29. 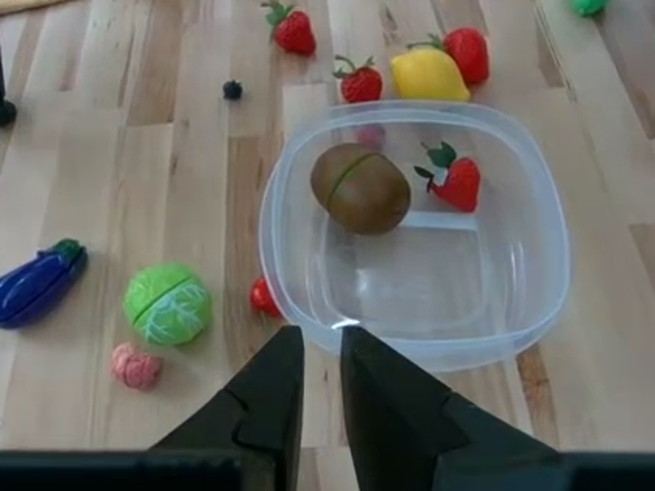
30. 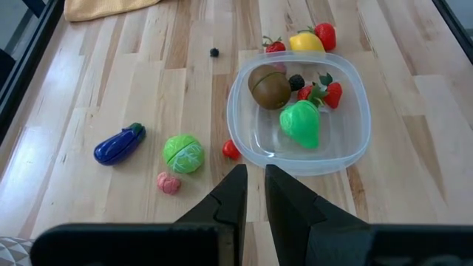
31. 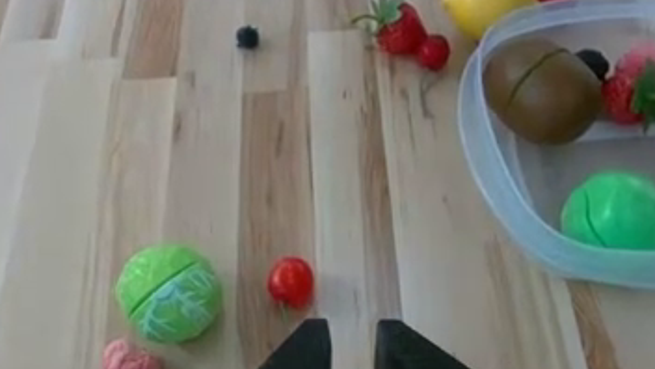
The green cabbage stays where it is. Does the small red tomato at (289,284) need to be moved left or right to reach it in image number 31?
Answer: Left
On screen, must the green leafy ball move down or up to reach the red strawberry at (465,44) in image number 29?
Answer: Up
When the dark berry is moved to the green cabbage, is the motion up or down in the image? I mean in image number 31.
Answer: Down
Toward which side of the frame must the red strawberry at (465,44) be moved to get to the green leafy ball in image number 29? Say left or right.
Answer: Left
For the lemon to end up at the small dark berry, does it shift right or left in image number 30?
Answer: Left
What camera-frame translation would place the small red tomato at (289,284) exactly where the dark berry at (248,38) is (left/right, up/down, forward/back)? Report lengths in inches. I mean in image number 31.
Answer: 1.2 inches left / 6.2 inches up / 3.4 inches forward
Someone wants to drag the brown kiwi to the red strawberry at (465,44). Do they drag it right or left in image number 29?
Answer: Right
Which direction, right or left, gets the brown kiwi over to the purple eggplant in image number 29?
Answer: Left
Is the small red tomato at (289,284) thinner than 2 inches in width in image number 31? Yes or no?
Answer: Yes
